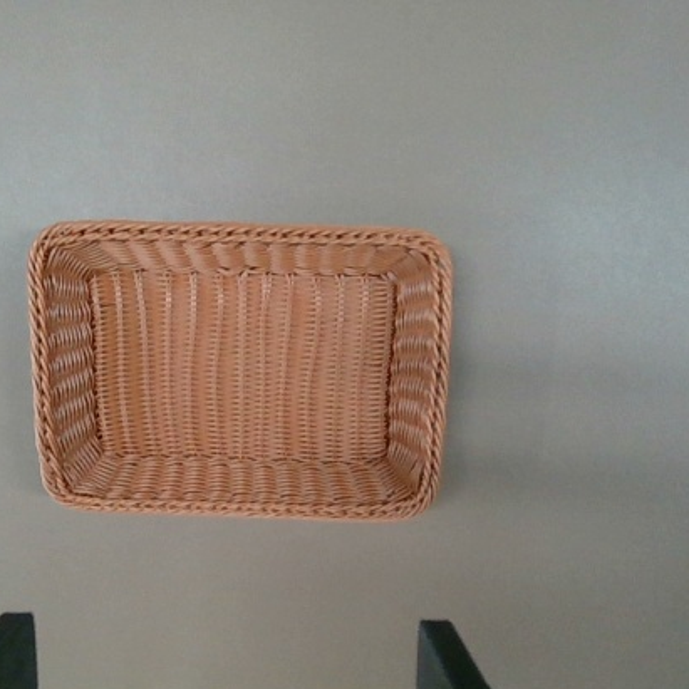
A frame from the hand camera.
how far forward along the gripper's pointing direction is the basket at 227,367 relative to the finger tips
441 mm

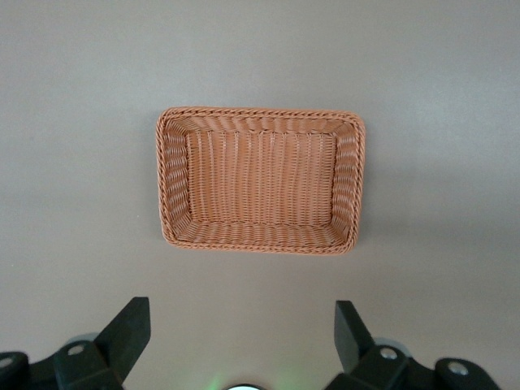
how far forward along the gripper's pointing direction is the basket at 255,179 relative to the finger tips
433 mm

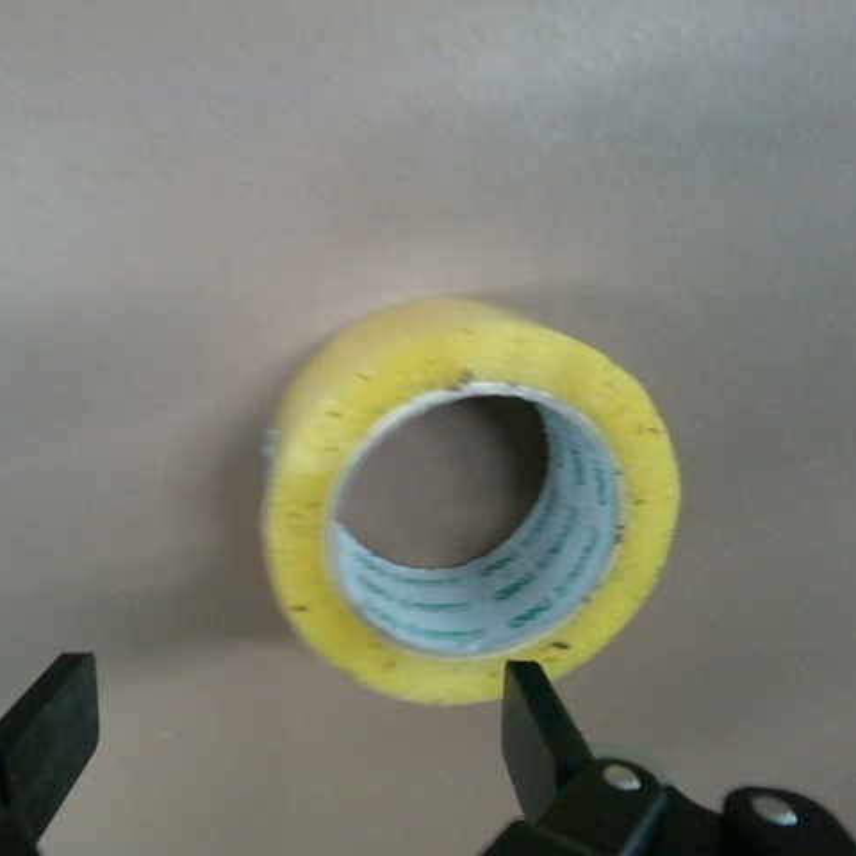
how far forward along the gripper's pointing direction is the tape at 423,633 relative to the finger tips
35 mm

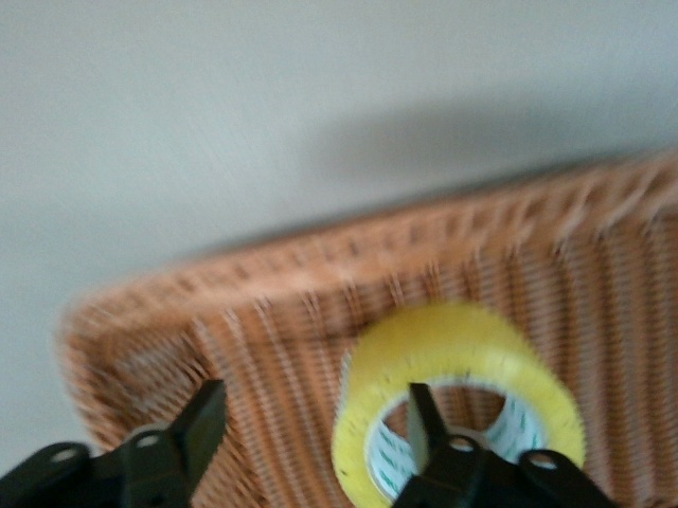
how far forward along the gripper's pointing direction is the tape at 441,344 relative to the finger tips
14 mm

